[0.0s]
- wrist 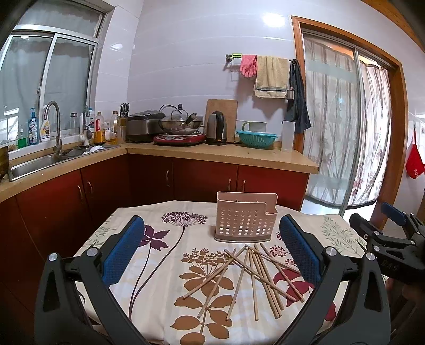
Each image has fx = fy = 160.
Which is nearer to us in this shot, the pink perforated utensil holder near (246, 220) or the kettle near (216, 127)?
pink perforated utensil holder
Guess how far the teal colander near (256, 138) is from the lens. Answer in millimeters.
1020
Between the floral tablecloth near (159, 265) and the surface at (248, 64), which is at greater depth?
surface at (248, 64)
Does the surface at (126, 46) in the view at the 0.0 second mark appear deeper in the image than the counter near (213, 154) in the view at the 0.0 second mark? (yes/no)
Yes.
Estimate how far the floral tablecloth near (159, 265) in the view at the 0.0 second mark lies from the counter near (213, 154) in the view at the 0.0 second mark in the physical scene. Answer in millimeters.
578
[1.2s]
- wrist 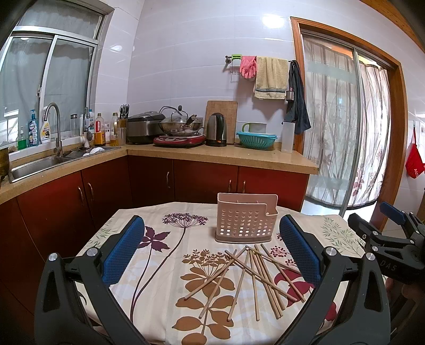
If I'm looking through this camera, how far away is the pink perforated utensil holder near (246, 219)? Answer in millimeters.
443
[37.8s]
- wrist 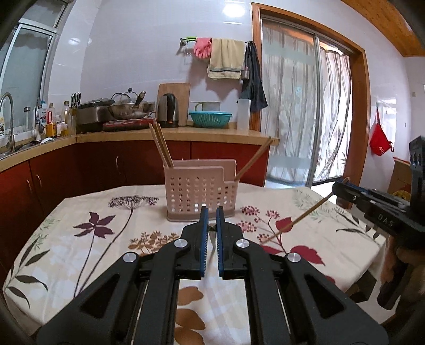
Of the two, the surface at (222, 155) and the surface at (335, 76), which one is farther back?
surface at (335, 76)
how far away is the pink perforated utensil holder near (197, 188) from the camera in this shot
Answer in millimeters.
376
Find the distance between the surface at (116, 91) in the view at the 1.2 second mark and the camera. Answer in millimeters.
1321
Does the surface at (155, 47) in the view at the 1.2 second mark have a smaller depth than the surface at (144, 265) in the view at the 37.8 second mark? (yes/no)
No.
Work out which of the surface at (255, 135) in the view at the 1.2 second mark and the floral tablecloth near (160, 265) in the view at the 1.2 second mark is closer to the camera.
floral tablecloth near (160, 265) in the view at the 1.2 second mark
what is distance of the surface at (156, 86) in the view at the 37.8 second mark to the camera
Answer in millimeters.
1141
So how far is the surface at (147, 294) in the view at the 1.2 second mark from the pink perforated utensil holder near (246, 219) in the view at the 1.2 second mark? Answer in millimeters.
329
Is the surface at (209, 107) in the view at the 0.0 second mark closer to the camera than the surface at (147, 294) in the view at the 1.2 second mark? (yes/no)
No.
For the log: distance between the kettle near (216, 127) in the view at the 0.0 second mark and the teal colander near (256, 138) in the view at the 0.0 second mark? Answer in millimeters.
270
